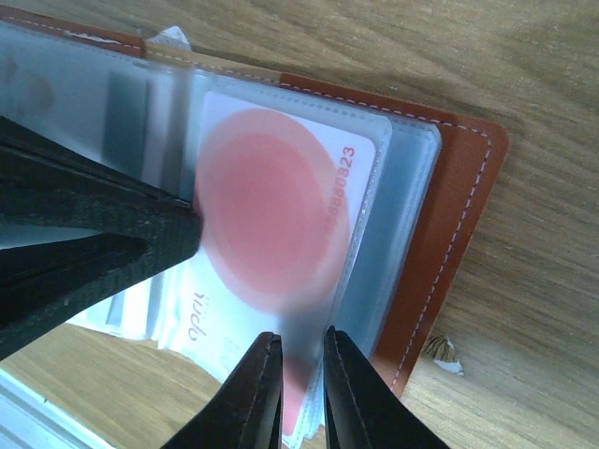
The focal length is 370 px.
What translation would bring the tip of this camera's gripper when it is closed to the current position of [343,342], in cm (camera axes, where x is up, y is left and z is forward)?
(0.6, -0.9, -1.2)

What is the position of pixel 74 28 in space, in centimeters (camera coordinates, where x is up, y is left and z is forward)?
(6.4, 7.3, 11.7)

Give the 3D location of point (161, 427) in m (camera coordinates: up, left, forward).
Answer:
(-0.087, 0.060, 0.156)

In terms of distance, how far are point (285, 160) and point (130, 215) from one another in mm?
41

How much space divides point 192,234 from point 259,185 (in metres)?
0.029

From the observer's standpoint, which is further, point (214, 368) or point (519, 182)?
point (214, 368)

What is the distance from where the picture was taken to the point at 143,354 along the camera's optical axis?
0.148 metres

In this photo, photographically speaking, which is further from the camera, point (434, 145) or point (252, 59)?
point (252, 59)

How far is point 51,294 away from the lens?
0.091 m

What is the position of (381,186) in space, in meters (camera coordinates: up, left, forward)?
(0.009, -0.019, 0.086)

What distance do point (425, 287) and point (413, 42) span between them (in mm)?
62

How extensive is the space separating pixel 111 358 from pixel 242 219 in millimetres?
104

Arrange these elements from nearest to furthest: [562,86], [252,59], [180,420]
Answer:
1. [562,86]
2. [252,59]
3. [180,420]

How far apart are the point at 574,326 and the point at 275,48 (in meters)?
0.105

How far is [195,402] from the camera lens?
0.145 m

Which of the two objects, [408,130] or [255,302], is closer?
[408,130]

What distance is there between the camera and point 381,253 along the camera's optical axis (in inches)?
3.60

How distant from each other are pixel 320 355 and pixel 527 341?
5.5 cm

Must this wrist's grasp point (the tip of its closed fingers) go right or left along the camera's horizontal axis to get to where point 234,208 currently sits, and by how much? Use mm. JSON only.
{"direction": "left", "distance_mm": 19}

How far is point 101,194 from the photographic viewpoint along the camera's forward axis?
3.37 inches

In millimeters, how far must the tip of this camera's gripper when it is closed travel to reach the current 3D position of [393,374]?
31

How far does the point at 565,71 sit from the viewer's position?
0.079 meters

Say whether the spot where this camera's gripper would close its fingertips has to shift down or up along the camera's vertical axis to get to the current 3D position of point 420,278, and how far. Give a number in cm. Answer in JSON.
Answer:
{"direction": "up", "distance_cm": 1.9}

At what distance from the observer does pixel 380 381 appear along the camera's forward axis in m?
0.067

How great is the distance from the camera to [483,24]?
0.081m

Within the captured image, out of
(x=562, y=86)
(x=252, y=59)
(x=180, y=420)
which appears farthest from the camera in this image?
(x=180, y=420)

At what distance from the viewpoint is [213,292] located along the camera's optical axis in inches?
4.38
